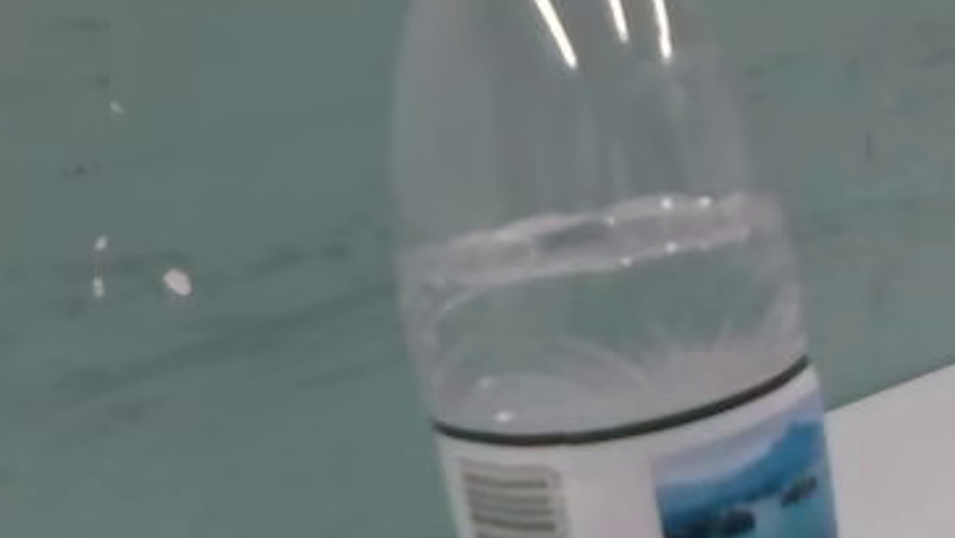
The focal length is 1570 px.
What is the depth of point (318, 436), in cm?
55.8
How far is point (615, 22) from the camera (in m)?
0.238
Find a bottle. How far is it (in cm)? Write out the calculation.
Position in the image: (599, 287)
Edges: (440, 443), (810, 367)
Span in pixels = sqrt((810 - 440)^2 + (443 - 367)^2) = 378 px
Real span ≈ 6.0 cm
Distance = focal length * real span / span in pixels = 1570 * 6.0 / 378 = 24.9 cm
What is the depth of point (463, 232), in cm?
24.6
